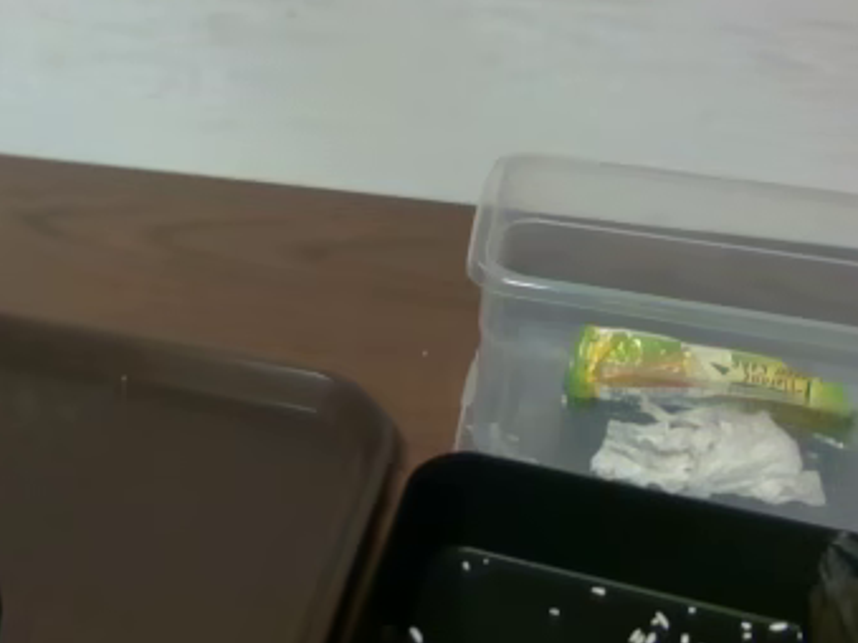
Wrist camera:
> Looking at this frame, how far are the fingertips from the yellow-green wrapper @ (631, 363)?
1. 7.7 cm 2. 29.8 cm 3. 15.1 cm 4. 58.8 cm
2
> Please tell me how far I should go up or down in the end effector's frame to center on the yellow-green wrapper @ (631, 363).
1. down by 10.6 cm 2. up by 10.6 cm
1
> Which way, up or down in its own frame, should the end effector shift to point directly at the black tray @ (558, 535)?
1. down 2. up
1
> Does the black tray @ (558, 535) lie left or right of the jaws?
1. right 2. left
1
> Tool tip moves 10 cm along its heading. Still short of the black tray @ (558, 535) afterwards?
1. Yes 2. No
1
